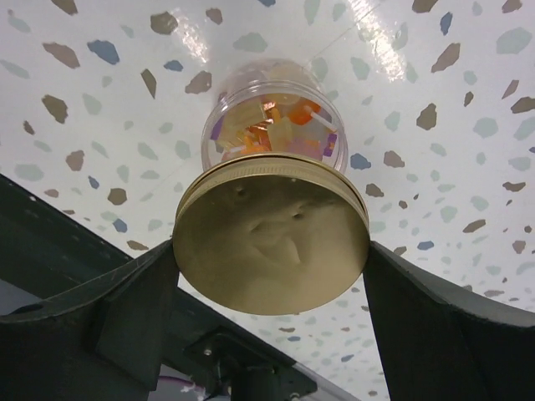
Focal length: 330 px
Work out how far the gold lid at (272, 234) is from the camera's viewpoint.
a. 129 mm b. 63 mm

a. 129 mm

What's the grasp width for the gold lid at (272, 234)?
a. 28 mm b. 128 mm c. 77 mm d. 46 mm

c. 77 mm

